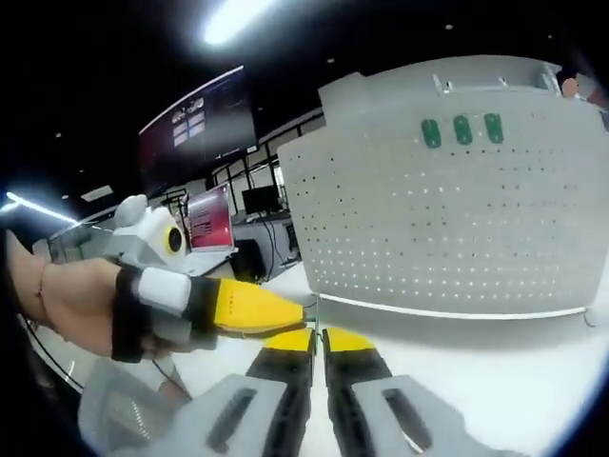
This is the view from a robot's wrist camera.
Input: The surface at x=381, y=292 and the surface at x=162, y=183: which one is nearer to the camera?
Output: surface at x=381, y=292
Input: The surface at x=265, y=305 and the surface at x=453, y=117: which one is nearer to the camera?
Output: surface at x=265, y=305
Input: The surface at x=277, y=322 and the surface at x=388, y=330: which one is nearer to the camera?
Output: surface at x=277, y=322
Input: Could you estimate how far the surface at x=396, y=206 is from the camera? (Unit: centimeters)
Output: 30.5
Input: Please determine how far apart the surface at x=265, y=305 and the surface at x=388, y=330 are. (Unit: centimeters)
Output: 29.6
